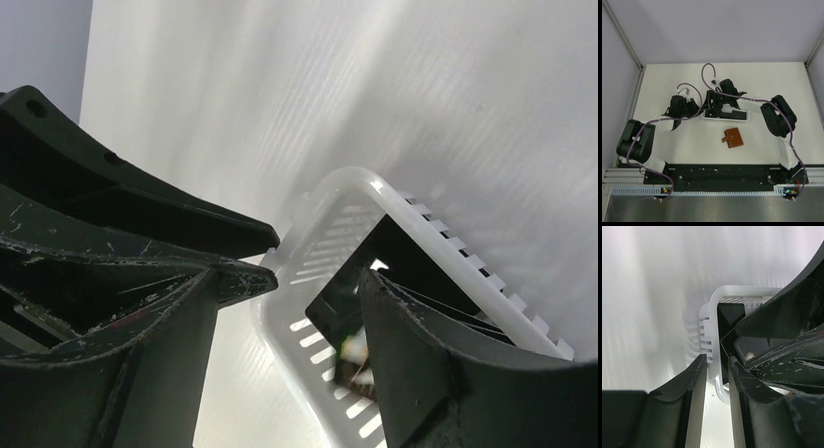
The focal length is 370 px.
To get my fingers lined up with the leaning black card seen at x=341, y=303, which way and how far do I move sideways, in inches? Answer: right 0.9in
